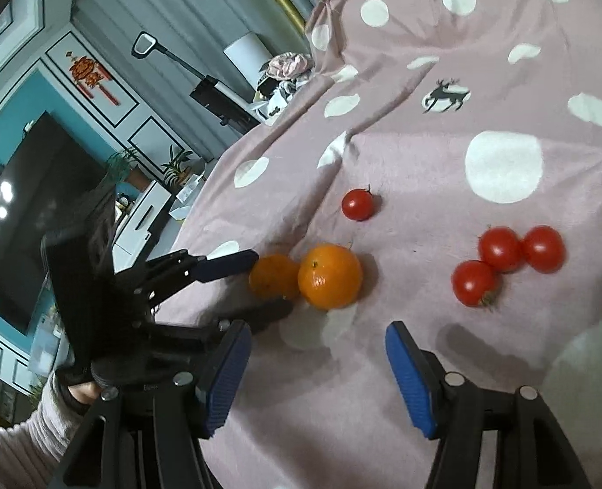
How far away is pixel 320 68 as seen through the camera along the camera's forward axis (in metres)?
0.557

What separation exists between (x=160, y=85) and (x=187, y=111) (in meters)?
0.351

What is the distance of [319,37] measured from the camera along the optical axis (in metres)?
0.495

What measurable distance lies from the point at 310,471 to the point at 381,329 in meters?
0.106

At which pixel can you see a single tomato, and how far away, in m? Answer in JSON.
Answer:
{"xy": [357, 205], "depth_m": 0.229}

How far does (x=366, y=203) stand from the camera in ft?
0.745

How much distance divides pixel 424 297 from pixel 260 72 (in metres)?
0.861

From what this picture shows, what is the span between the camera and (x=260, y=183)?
15.81 inches

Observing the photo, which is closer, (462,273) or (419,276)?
(462,273)

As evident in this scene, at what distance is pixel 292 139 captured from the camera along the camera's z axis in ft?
1.432

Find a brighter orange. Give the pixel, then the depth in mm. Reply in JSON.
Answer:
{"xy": [330, 275], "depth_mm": 178}

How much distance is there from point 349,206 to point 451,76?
0.975 feet

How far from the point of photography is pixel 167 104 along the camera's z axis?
6.045 ft

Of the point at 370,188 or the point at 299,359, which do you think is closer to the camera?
the point at 299,359

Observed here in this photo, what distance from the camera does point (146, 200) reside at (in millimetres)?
1884

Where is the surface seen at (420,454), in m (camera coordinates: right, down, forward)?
(0.062, 0.113, 0.101)

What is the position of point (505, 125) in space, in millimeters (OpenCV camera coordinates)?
(204, -126, 195)

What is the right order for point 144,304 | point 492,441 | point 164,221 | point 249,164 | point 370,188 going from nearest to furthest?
point 492,441 < point 144,304 < point 370,188 < point 249,164 < point 164,221

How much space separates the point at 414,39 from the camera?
1.267 ft
